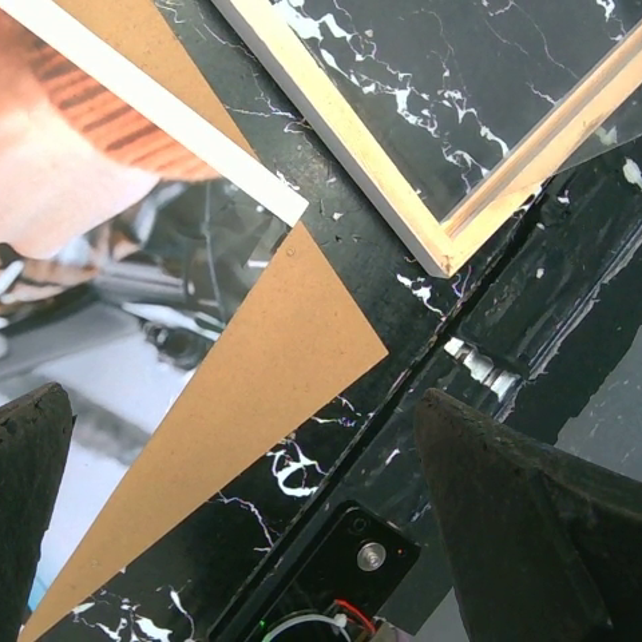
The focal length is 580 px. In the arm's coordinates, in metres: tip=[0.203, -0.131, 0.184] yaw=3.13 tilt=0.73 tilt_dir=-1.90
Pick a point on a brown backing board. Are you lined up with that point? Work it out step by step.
Brown backing board: at (286, 360)
Spot straight below the gripper: (161, 303)
Offset right in the picture ≈ 0.069 m
Offset up in the picture ≈ -0.036 m
Picture right, in the arm's axes = (cos(yaw), sin(yaw)) = (cos(3.13), sin(3.13)) = (-1.000, 0.012)
Picture up, in the arm's axes = (-sin(yaw), cos(yaw)) = (-0.012, -1.000)
Move = offset right × picture right + offset up × picture up = 0.069 × (-1.000, 0.012) + (-0.036) × (-0.012, -1.000) = (-0.069, 0.037) m
Goal = tip + move = (0.203, -0.131) + (-0.069, 0.037) = (0.134, -0.094) m
Distance to move = √((-0.069)² + 0.037²) = 0.078 m
Lined up (within 0.02 m)? 0.078 ≥ 0.02, so no
